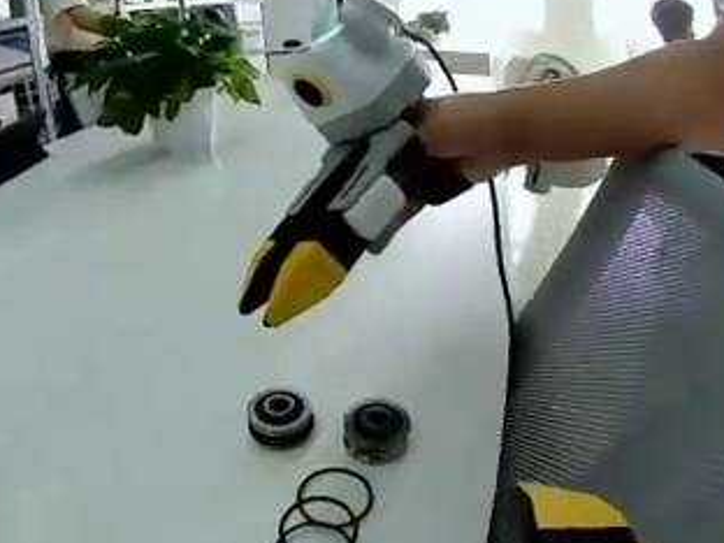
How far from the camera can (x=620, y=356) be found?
0.27 m

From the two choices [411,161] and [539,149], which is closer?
[411,161]

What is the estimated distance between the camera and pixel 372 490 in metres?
0.27

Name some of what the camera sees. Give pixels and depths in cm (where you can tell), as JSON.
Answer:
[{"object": "wheels", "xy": [279, 418], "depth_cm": 29.2}, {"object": "rings", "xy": [319, 534]}]

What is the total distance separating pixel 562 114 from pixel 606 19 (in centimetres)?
591.3

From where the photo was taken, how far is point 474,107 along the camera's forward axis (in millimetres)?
299

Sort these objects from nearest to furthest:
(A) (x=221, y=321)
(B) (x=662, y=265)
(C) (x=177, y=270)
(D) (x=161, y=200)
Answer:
(B) (x=662, y=265) < (A) (x=221, y=321) < (C) (x=177, y=270) < (D) (x=161, y=200)

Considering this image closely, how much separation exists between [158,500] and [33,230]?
542 mm

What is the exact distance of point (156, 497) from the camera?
0.25m

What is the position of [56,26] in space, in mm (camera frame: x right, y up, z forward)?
(-944, 809, 1210)

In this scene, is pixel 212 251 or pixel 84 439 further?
pixel 212 251

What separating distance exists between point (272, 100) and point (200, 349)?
117.5 cm

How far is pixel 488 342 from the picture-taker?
15.34 inches

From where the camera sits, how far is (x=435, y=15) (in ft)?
13.77

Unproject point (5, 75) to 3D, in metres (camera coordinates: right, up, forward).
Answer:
(-2.105, 1.230, 2.224)

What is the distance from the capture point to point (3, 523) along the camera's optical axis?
211mm

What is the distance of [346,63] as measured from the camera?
0.856ft

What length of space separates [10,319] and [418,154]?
425 millimetres
